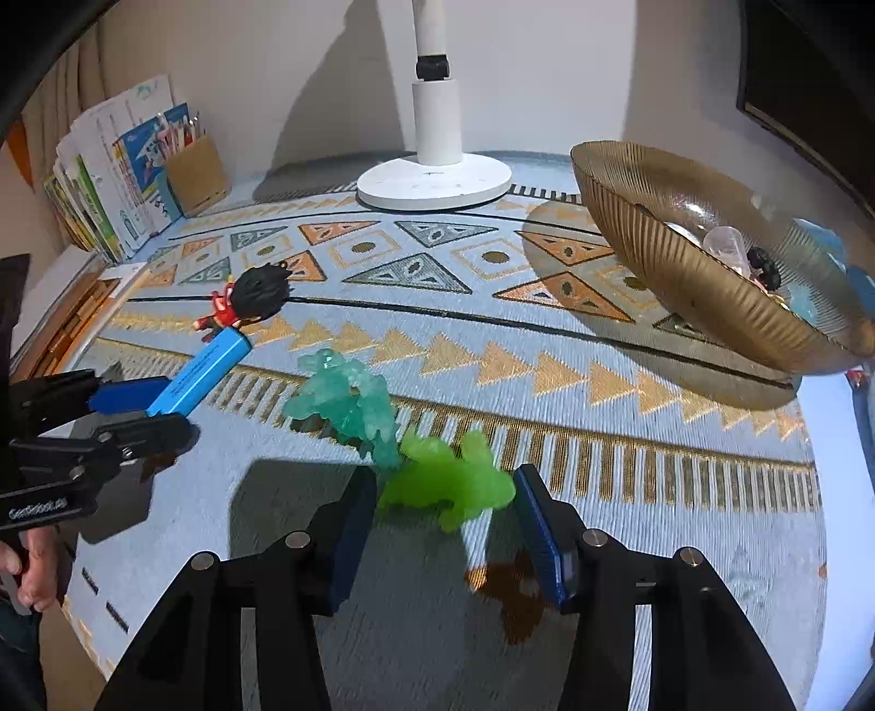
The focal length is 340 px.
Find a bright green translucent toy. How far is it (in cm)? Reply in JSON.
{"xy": [448, 481], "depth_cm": 11.5}
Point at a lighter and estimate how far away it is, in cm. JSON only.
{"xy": [199, 377], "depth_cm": 15.4}
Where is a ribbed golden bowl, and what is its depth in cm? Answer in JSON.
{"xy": [683, 262], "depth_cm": 11.0}
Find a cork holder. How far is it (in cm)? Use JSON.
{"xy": [191, 169], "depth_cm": 32.6}
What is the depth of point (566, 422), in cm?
13.9
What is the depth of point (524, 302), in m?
0.19
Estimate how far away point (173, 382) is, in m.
0.15
